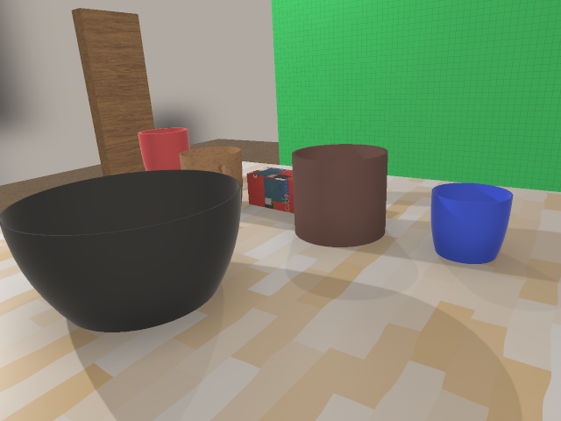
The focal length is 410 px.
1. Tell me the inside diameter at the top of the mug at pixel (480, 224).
7 centimetres
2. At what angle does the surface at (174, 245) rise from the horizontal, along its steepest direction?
83 deg
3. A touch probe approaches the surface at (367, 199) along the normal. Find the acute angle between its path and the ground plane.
0 deg
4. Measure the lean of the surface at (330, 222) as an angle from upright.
0 deg
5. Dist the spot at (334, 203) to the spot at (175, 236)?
19 centimetres
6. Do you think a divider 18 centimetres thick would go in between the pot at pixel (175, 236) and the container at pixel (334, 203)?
no
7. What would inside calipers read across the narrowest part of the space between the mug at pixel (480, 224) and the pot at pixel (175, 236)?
18 centimetres
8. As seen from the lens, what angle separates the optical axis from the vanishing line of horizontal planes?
18 deg
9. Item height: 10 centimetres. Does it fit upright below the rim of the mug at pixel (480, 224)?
no
